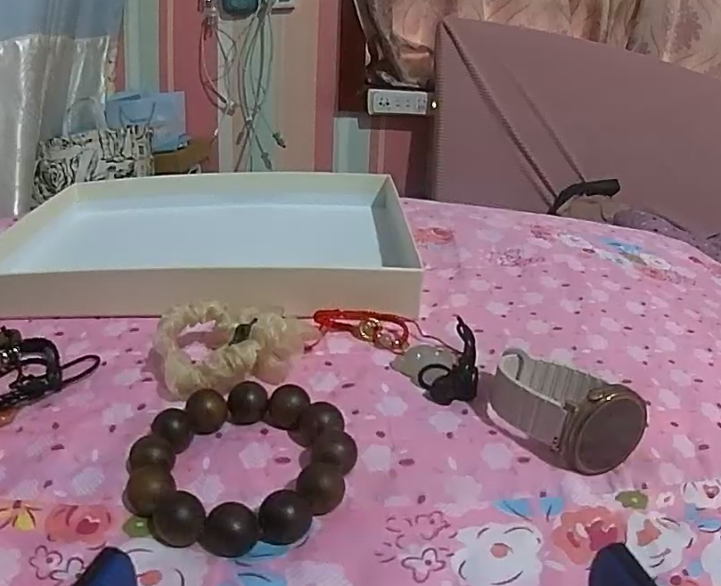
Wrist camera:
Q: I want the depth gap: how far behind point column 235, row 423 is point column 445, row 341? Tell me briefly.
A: Around 6.9 cm, I think.
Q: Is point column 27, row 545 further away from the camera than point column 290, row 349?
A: No
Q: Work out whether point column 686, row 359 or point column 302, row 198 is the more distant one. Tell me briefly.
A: Point column 302, row 198 is more distant.
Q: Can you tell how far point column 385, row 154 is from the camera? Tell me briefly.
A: Somewhere near 135.5 cm.
